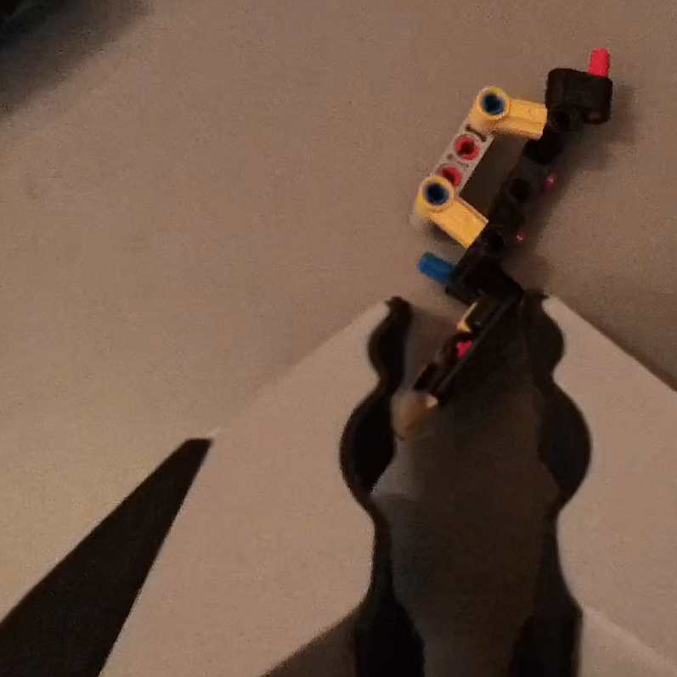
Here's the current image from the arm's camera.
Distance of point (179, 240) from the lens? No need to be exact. around 18 centimetres
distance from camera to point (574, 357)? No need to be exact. around 11 centimetres
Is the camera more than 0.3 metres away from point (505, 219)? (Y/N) N
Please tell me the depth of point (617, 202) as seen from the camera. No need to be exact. around 15 centimetres
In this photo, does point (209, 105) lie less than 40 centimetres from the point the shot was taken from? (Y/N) Y
